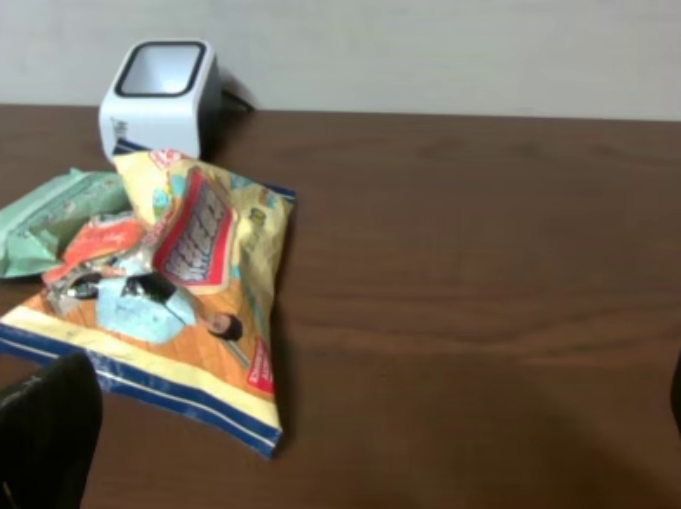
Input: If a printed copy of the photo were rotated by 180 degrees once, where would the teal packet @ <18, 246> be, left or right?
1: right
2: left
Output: 1
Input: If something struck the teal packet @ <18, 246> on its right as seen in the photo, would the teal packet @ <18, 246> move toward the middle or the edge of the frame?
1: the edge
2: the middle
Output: 1
